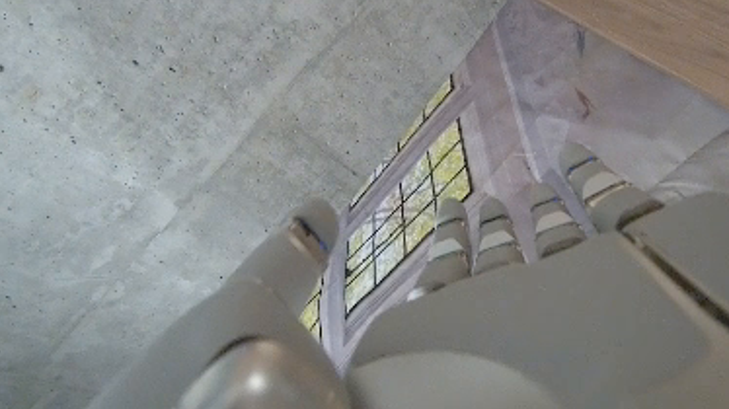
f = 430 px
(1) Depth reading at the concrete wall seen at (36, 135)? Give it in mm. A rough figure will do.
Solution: I'd estimate 873 millimetres.
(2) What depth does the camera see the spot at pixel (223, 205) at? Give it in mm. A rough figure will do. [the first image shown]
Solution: 1021 millimetres or so.
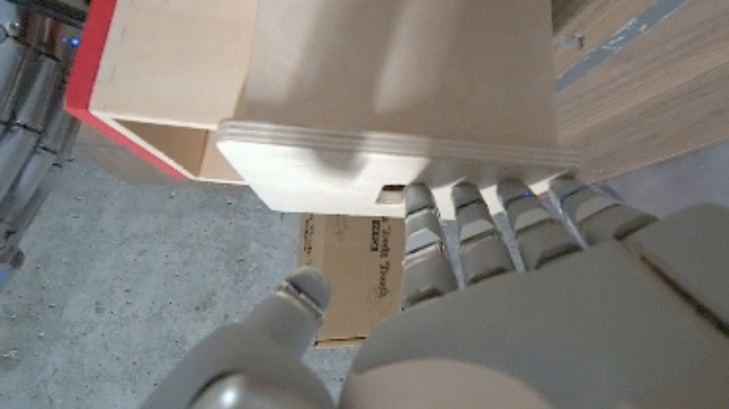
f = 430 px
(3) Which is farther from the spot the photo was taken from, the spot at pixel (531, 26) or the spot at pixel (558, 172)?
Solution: It's the spot at pixel (531, 26).
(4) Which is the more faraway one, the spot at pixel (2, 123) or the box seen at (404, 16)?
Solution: The farther one is the spot at pixel (2, 123).
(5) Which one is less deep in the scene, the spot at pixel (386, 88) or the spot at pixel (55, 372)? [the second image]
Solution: The spot at pixel (386, 88) is nearer.
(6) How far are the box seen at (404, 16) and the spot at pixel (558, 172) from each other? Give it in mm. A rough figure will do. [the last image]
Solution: ~77 millimetres
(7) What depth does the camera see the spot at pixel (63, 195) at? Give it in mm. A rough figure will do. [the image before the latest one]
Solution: It's about 946 millimetres away.
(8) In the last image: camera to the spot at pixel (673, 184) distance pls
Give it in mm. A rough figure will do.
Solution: It's 428 millimetres away.
